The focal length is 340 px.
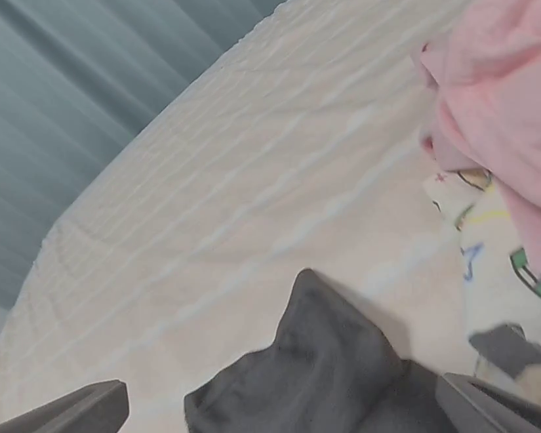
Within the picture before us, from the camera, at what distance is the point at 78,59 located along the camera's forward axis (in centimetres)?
111.4

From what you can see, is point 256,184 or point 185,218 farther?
point 185,218

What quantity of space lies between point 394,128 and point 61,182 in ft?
5.24

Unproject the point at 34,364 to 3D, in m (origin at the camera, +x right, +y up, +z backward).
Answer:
(-0.426, -0.267, -0.508)

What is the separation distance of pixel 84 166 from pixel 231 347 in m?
1.45

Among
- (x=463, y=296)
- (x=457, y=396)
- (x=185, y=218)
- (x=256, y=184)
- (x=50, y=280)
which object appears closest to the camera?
(x=457, y=396)

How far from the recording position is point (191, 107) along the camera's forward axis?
0.75 metres

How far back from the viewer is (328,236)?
0.789 feet

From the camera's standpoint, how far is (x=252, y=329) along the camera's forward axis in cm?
23.7

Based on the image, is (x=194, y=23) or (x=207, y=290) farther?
(x=194, y=23)

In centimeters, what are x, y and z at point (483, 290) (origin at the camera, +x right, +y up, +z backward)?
(9.3, -3.2, -13.1)

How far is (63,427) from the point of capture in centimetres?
6.0

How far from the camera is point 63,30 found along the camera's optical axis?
3.403 ft

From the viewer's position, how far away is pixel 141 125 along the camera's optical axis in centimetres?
133.0

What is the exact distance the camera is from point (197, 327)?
0.909 feet

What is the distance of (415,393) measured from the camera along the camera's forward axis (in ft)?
0.44

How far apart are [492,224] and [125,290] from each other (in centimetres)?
41.0

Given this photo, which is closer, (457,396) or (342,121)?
(457,396)

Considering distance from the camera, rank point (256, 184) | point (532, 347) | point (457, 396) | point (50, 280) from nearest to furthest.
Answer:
point (457, 396)
point (532, 347)
point (256, 184)
point (50, 280)

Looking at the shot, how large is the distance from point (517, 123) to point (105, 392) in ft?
0.52

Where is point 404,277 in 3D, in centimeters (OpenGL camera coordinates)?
(7.6, -3.5, -18.2)

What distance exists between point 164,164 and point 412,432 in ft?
1.95

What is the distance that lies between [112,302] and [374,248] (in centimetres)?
36.3
